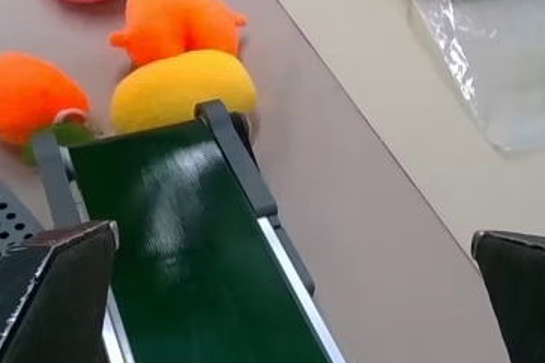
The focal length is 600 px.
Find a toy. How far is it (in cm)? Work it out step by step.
Position in the image: (162, 92)
Edges: (111, 100), (249, 76)
Size in the image = sqrt((249 - 111)^2 + (100 - 76)^2) = 140 px
Real size ≈ 9.4 cm
Depth = focal length * real size / size in the image = 600 * 9.4 / 140 = 40.3 cm
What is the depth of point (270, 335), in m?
0.259
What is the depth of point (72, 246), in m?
0.082
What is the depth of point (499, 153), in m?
0.428
